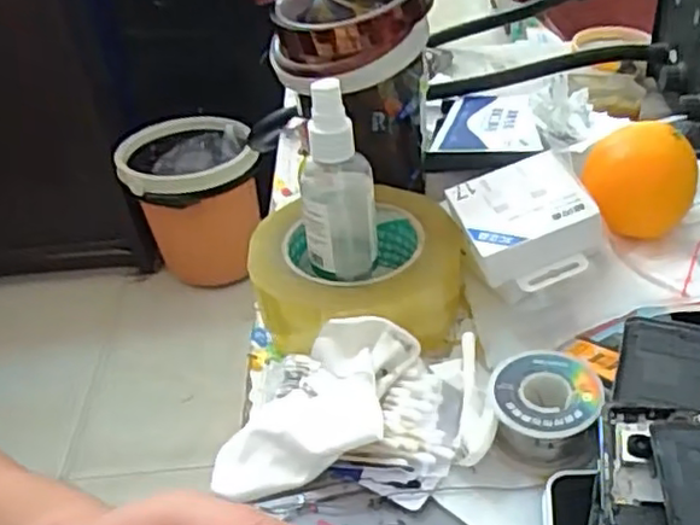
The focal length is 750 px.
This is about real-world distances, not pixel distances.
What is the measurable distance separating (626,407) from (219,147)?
1400 millimetres

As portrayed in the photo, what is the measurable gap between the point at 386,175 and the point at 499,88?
185mm

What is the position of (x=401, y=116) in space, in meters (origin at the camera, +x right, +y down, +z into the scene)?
(0.033, -0.087, 0.465)

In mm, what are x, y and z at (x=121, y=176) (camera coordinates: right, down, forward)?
(-419, -153, 1521)

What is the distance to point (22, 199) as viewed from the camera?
1653mm

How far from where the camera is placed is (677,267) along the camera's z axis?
401 millimetres

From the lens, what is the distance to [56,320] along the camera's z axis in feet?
5.710

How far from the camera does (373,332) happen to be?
1.262 feet

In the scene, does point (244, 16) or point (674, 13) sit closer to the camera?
point (674, 13)

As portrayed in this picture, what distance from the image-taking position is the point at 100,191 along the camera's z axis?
1.641 m

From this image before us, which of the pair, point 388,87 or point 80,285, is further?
point 80,285

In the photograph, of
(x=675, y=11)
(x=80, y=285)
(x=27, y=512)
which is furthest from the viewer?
(x=80, y=285)

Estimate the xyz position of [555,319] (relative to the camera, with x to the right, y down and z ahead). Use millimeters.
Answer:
(116, 32, 408)

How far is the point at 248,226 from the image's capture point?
64.78 inches

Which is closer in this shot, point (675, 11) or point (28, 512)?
point (28, 512)

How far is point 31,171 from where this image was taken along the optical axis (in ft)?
5.306

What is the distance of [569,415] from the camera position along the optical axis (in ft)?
1.058

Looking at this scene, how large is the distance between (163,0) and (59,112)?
0.289m

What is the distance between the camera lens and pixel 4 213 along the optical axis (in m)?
1.670

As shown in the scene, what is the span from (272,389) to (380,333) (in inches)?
2.42

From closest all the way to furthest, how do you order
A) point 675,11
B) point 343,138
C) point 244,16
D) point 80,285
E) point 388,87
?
point 343,138 < point 388,87 < point 675,11 < point 244,16 < point 80,285

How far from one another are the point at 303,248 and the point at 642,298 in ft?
0.662

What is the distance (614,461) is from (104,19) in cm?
136.3
